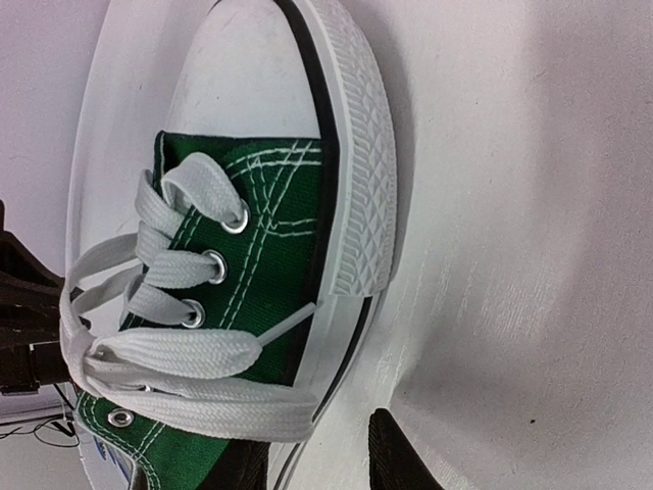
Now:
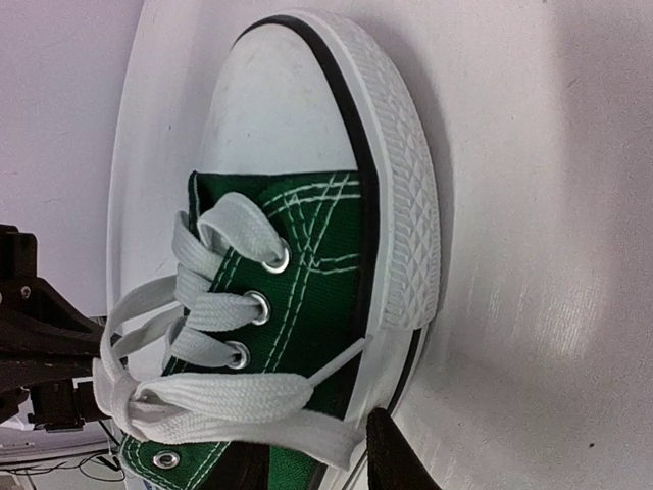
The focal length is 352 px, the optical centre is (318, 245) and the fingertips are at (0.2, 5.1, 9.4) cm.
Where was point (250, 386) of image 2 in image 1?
[201, 342]
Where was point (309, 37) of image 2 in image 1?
[286, 6]
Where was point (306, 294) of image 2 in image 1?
[262, 255]
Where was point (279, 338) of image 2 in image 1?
[233, 298]
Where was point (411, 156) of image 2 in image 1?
[374, 129]
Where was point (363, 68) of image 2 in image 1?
[336, 41]
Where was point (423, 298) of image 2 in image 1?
[376, 267]
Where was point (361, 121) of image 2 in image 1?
[328, 92]
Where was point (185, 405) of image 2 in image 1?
[138, 361]
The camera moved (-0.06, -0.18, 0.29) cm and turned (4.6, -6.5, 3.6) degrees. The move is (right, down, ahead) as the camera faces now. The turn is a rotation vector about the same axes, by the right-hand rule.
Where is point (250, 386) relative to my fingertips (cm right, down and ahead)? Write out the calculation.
Same point in image 1: (201, 342)
Lens distortion: too large to triangulate
Depth ≈ 7.3 cm
Right of the camera ≈ -1.5 cm
Down from the camera ≈ 3.2 cm
From the fingertips = (right, down, depth) − fingertips = (-1.5, 3.2, 7.3) − (0.2, 5.1, 9.4) = (-1.7, -1.9, -2.1) cm
Between the fingers? no
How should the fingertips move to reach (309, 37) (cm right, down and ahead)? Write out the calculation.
Same point in image 1: (286, 6)
Lens distortion: too large to triangulate
Depth ≈ 8.0 cm
Right of the camera ≈ -0.2 cm
Down from the camera ≈ -5.3 cm
From the fingertips = (right, down, depth) − fingertips = (-0.2, -5.3, 8.0) − (0.2, 5.1, 9.4) = (-0.4, -10.4, -1.4) cm
Between the fingers? no
